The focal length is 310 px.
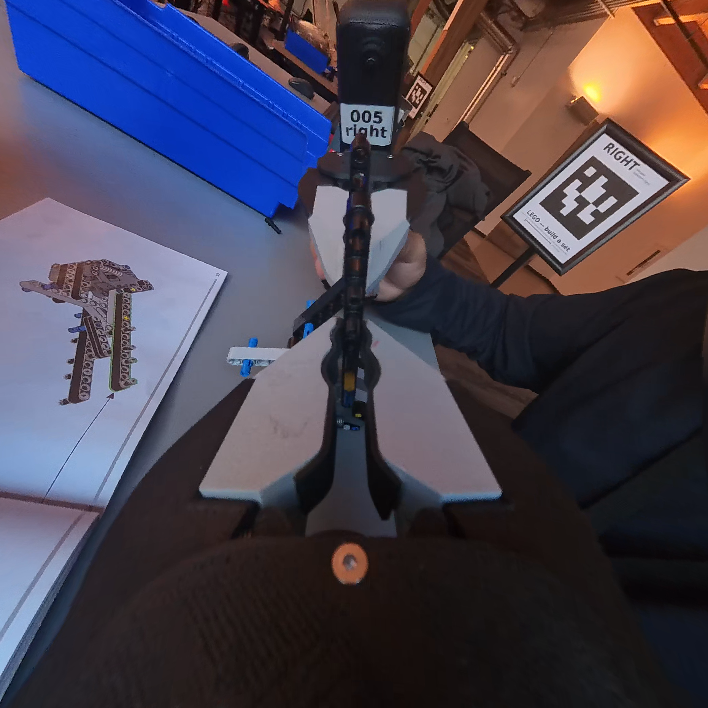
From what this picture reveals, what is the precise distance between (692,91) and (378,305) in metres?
6.436

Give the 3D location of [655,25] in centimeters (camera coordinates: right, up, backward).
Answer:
(358.7, 390.4, -359.4)

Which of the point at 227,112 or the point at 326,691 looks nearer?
the point at 326,691

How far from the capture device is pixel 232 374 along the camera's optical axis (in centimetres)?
20.7

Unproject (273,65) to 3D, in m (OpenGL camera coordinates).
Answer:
(-0.312, 1.130, -1.186)

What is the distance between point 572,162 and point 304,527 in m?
1.078

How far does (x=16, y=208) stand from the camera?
20.0 centimetres

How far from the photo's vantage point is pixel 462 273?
3689mm

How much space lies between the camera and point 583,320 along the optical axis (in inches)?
13.72

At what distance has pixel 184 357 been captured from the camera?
195 millimetres

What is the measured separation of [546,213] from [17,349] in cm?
107.2

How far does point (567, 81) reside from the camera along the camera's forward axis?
13.814 ft

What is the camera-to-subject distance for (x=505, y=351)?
0.400 meters

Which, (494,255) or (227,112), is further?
(494,255)

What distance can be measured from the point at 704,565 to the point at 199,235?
1.443 ft

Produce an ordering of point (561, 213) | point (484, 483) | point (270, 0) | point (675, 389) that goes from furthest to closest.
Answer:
point (270, 0) → point (561, 213) → point (675, 389) → point (484, 483)

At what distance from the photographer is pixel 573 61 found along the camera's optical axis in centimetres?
409.7

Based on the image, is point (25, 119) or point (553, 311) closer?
point (25, 119)

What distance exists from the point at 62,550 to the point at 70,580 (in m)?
0.025

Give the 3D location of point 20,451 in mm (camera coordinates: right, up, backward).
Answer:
(-138, -40, -127)

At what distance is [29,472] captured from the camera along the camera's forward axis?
0.124 meters

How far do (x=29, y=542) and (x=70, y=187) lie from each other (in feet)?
0.860

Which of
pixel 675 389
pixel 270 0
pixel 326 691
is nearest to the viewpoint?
pixel 326 691
